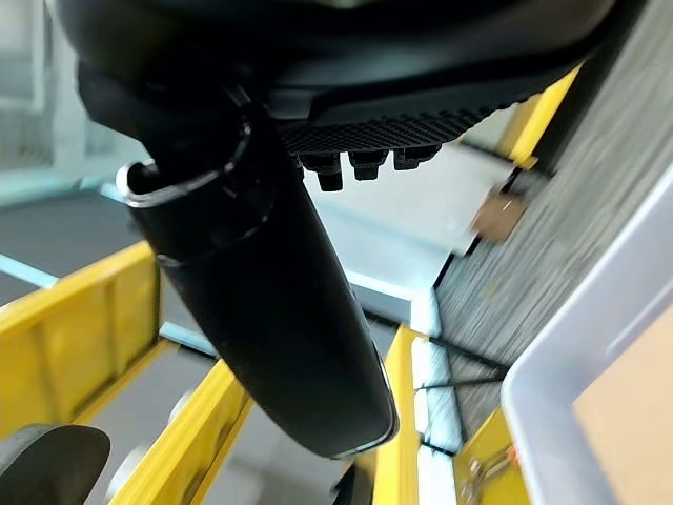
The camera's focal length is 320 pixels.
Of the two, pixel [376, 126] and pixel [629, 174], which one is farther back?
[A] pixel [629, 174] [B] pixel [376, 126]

A

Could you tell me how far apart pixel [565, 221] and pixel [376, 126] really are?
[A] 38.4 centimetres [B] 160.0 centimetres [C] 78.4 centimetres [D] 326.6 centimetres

B

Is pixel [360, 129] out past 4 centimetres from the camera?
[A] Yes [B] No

A

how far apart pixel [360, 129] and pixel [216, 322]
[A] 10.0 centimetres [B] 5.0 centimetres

B

